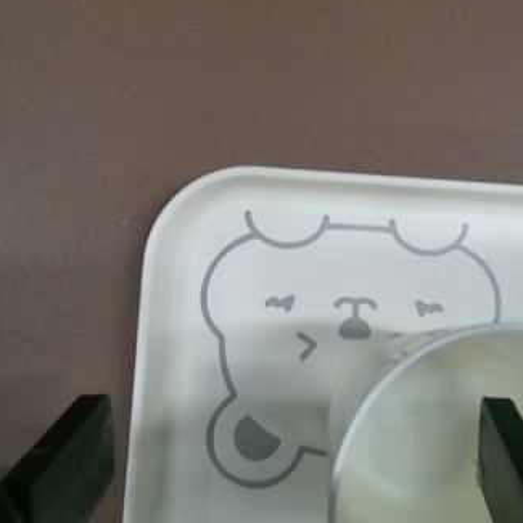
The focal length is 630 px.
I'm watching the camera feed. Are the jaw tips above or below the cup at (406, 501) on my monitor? above
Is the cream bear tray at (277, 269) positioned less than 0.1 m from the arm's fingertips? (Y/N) Y
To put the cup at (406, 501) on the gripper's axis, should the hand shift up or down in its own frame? down
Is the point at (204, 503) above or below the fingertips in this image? below
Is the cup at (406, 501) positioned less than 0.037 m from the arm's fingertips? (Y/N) N
